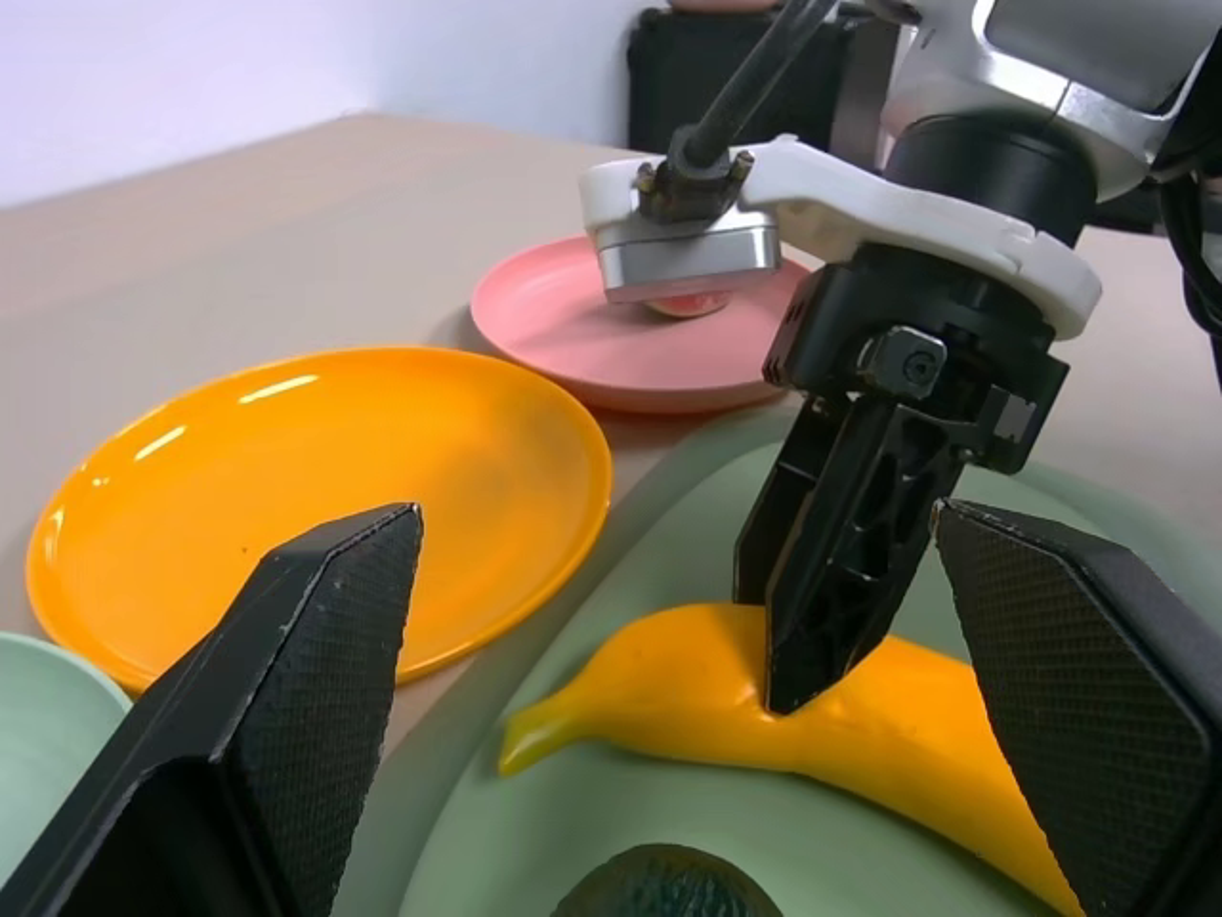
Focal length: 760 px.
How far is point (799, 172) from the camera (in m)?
0.152
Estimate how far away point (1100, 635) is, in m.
0.068
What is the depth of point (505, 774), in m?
0.174
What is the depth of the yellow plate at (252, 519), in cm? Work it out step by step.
Real size ~ 18.5 cm
Endpoints: (34, 529), (607, 505)
Size in pixels = sqrt((607 - 34)**2 + (529 - 505)**2) = 574 px
Distance = focal length * real size / size in pixels = 760 * 18.5 / 574 = 24.5 cm
